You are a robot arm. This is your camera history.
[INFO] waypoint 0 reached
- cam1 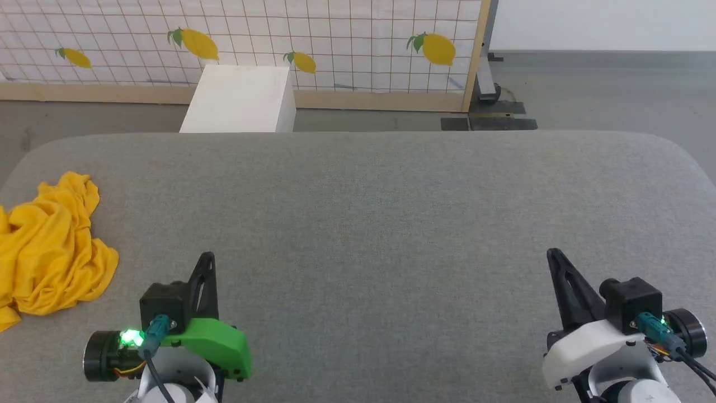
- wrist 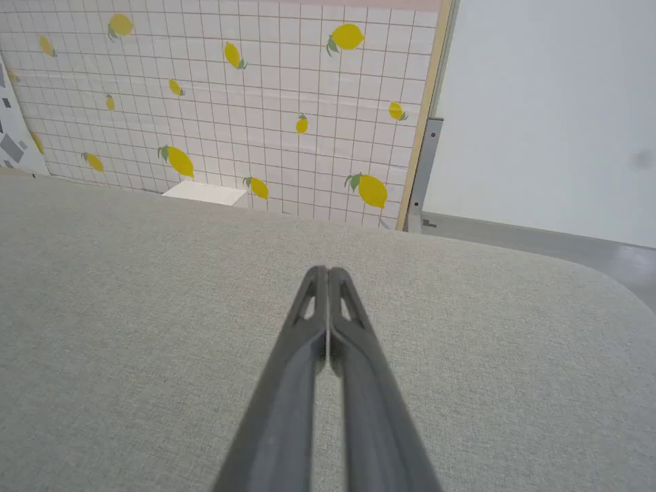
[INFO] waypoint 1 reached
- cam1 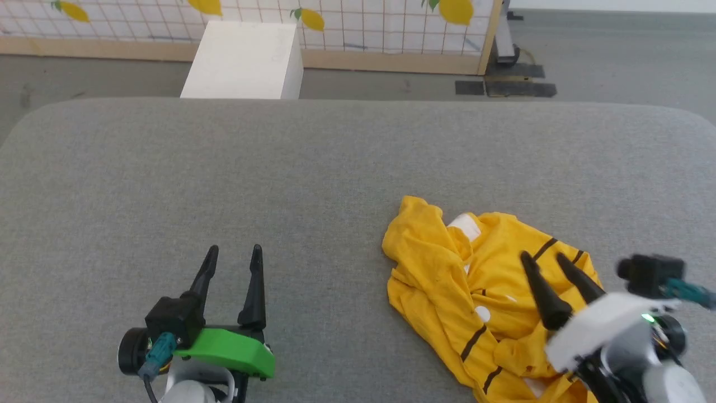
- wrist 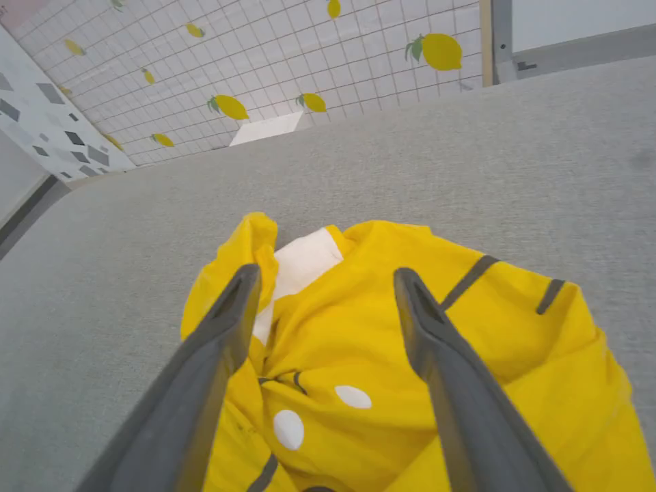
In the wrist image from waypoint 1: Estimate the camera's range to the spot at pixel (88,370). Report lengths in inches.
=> The depth is 11 inches.
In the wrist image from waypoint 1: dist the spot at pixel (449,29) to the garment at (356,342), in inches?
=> Looks like 30 inches.
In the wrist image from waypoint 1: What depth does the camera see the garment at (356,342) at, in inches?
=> The garment at (356,342) sits about 7 inches away.
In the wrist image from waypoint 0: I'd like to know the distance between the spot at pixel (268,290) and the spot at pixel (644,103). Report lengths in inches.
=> Approximately 41 inches.
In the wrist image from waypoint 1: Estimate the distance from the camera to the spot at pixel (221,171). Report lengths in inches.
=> The spot at pixel (221,171) sits about 16 inches away.
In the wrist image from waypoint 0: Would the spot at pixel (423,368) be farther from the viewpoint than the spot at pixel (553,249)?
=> No.
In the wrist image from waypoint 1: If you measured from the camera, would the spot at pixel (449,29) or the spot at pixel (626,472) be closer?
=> The spot at pixel (626,472) is the nearer one.
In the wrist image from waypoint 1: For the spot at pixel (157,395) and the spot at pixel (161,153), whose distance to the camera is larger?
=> The spot at pixel (161,153) is the more distant one.
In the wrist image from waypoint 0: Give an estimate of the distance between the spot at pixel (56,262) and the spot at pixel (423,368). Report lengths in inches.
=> 14 inches
